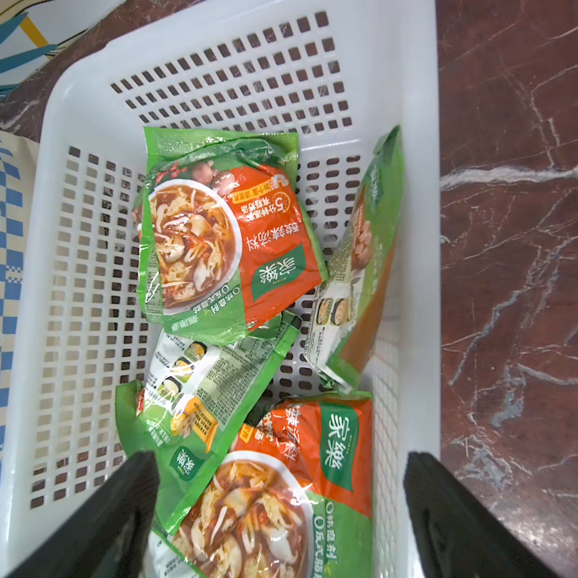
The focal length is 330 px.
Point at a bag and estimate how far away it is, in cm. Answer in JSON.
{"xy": [233, 259], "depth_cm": 23.0}
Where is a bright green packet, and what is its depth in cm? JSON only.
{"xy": [181, 416], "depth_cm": 26.1}
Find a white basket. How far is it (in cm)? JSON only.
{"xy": [326, 69], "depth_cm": 20.1}
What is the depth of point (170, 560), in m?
0.203
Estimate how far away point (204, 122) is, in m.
0.255
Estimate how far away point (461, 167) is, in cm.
22.2
